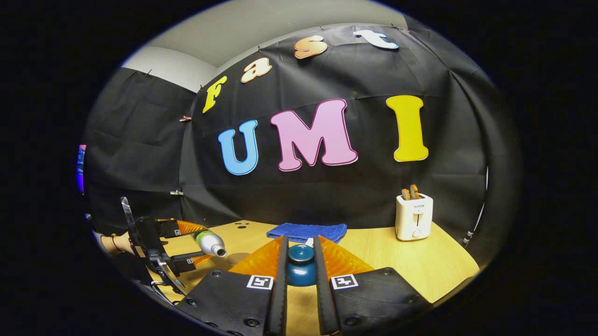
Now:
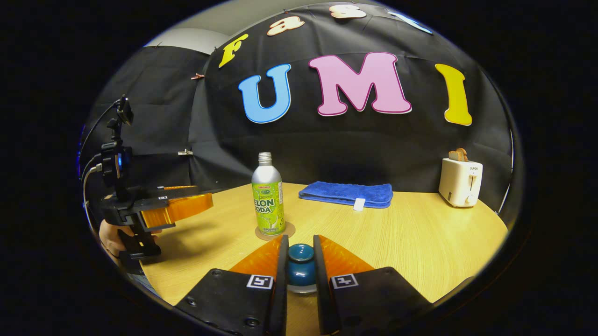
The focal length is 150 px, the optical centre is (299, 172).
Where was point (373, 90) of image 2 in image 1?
[322, 145]
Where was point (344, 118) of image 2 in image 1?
[300, 172]
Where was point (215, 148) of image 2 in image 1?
[202, 190]
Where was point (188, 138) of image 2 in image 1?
[179, 180]
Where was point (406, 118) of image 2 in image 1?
[354, 166]
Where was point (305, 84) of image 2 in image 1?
[268, 139]
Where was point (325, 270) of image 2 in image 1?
on the gripper
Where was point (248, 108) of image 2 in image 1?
[226, 160]
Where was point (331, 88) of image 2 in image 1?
[288, 145]
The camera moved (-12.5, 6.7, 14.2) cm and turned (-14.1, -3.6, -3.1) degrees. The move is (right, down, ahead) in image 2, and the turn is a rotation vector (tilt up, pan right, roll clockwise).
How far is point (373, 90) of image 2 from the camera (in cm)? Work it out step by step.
In image 1: (322, 145)
Lens distortion: too large to triangulate
Depth: about 42.6 cm
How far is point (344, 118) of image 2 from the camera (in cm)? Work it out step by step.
In image 1: (300, 172)
Lens distortion: too large to triangulate
Depth: about 52.8 cm
